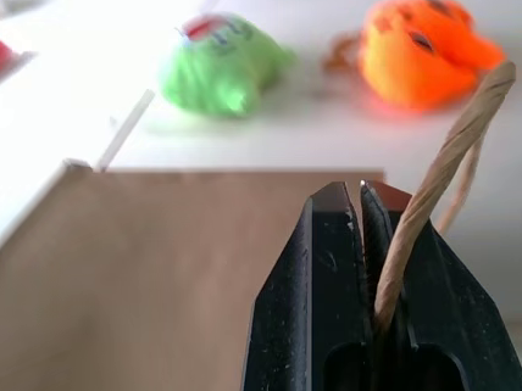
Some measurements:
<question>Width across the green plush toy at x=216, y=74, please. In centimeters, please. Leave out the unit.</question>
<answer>6.3</answer>
